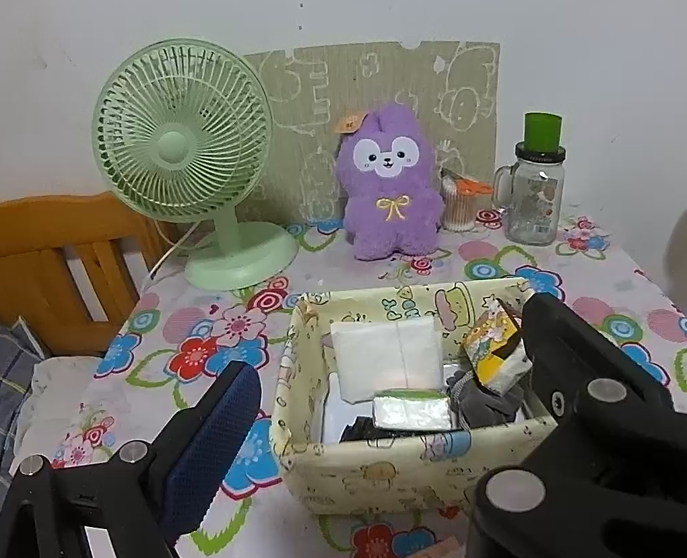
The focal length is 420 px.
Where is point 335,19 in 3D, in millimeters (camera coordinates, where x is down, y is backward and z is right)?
(-377, -526, -28)

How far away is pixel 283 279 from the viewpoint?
56.2 cm

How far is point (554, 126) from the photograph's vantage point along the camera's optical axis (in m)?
0.469

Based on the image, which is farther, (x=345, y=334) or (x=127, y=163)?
(x=127, y=163)

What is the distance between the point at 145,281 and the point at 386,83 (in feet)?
1.881

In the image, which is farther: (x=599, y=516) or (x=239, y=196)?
(x=239, y=196)

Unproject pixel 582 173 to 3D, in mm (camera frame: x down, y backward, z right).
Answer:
(-189, -639, 427)

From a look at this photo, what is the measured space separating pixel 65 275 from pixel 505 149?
91.1 centimetres

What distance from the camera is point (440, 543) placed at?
0.240 m

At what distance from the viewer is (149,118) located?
0.387 metres

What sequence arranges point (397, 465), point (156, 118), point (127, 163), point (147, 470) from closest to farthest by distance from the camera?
1. point (147, 470)
2. point (397, 465)
3. point (156, 118)
4. point (127, 163)

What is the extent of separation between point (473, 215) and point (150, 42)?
1.951 feet

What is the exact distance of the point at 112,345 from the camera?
47.3 centimetres

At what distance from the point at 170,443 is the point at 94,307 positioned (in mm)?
890

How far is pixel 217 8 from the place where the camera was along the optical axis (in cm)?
51.3

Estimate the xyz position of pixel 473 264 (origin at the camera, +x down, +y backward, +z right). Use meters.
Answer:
(-0.018, -0.537, 0.173)

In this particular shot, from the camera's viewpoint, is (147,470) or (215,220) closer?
(147,470)

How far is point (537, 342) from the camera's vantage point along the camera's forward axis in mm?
92

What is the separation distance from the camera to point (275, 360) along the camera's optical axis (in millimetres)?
431

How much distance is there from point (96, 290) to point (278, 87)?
0.553m

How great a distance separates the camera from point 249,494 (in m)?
0.300

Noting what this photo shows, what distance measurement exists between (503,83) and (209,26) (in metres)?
0.473

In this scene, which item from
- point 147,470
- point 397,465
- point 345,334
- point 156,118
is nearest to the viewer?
point 147,470
